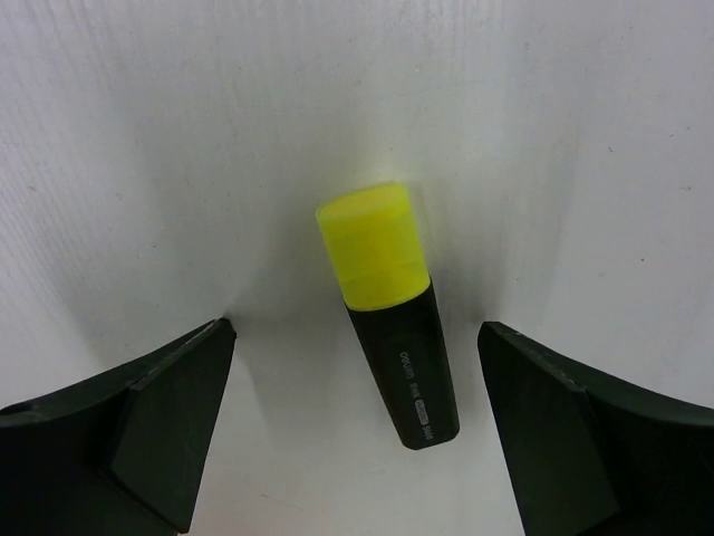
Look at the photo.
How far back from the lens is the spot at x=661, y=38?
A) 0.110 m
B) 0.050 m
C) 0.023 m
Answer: A
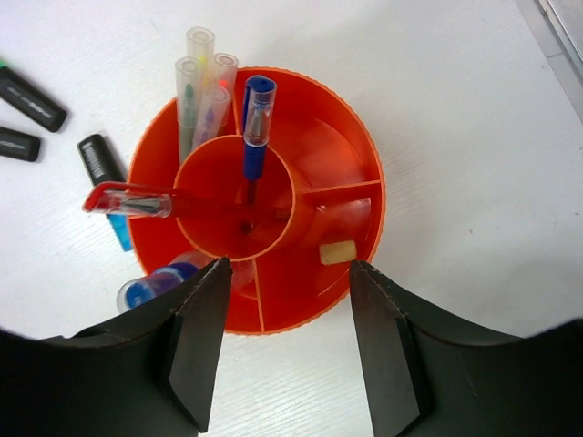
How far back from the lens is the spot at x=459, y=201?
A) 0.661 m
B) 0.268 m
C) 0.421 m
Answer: B
